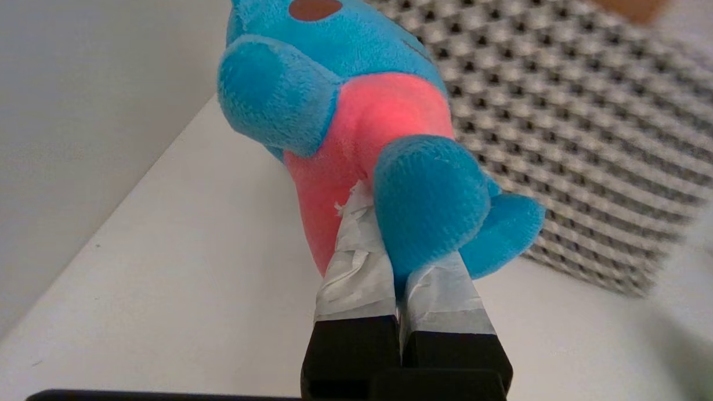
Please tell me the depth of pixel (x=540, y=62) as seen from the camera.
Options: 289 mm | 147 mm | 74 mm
289 mm
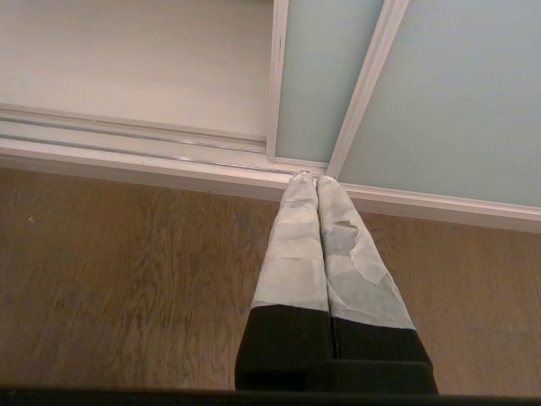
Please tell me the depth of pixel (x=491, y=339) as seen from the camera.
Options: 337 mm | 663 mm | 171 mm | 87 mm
663 mm
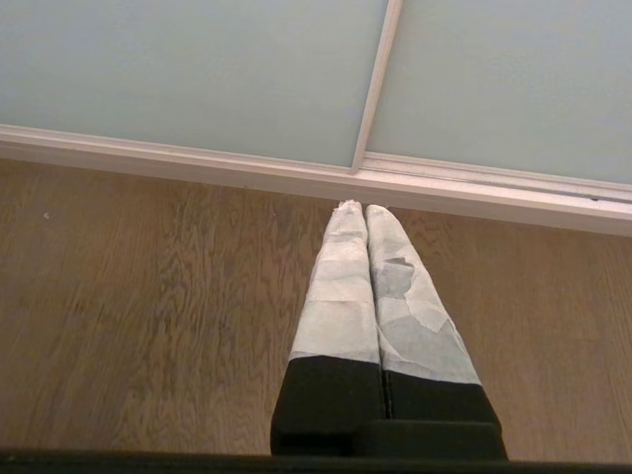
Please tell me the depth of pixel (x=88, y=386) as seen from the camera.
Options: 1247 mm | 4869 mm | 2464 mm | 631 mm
631 mm
